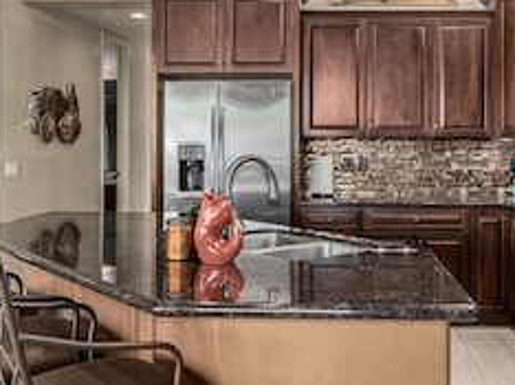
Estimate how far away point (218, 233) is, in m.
2.230
